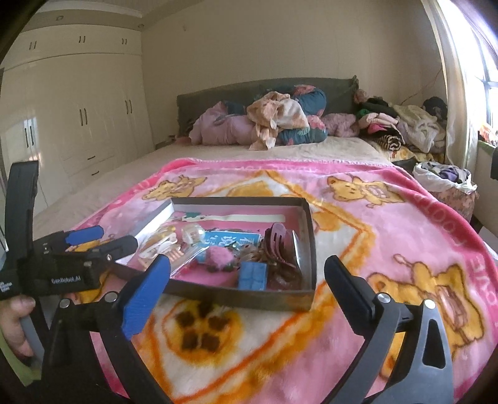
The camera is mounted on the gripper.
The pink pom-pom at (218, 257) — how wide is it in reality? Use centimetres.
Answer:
3.7 cm
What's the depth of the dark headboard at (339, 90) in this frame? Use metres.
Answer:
1.554 m
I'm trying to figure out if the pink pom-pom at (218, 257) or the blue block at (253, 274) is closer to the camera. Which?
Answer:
the blue block
